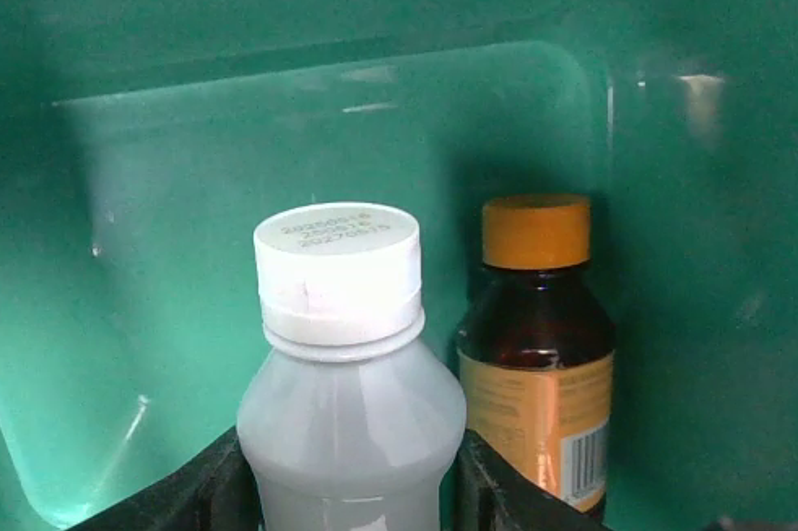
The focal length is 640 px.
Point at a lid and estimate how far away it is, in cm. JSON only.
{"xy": [337, 263], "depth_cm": 9.9}
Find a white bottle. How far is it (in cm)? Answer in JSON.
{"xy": [351, 411], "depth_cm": 11.0}
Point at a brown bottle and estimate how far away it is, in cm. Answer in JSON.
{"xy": [537, 336], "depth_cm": 16.8}
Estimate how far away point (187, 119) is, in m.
0.183
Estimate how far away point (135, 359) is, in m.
0.208
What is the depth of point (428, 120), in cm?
18.7
